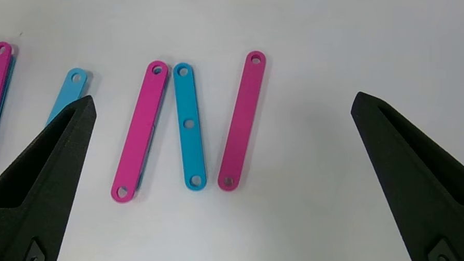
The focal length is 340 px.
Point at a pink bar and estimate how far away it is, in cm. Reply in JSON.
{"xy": [256, 59], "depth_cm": 31.0}
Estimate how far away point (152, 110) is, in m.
0.297
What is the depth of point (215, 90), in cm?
30.7
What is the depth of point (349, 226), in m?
0.259
